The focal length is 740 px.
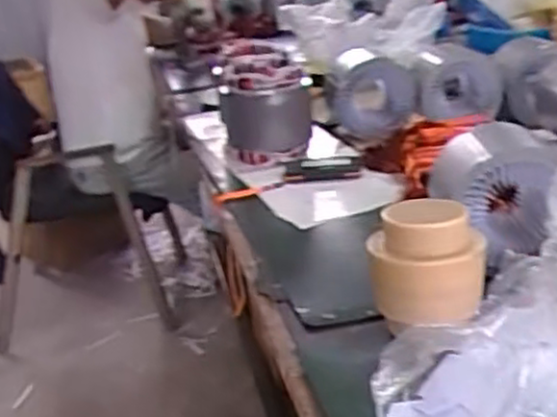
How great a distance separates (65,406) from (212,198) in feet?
3.804

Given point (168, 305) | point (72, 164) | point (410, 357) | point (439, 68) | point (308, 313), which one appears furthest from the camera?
point (168, 305)

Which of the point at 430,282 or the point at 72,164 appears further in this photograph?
the point at 72,164

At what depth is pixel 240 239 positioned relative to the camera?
42.52 inches

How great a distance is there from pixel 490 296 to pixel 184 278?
6.903 feet

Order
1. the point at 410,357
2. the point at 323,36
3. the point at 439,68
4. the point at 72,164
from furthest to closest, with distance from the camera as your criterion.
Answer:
the point at 72,164, the point at 323,36, the point at 439,68, the point at 410,357

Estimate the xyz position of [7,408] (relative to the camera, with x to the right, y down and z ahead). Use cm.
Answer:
(-79.0, 58.5, 219.1)

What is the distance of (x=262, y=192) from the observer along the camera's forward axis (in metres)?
1.230

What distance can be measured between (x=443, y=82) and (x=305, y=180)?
1.466 ft

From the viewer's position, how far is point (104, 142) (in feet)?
7.758

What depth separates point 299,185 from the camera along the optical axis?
126.0 centimetres

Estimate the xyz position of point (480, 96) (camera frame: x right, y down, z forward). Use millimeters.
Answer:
(428, -238, 1548)

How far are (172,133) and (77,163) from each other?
0.315 m

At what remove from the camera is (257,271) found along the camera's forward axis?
96.8 centimetres

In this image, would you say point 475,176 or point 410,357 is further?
point 475,176

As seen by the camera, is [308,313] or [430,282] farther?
[308,313]

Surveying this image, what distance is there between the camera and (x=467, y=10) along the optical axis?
2201 millimetres

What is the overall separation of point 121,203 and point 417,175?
139.2 centimetres

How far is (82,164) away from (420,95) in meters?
1.157

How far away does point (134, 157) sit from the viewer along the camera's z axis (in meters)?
2.372

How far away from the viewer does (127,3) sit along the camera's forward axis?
6.489 ft

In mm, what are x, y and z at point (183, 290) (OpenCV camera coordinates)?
(-350, 302, 2734)

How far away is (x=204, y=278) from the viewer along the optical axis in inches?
109.94
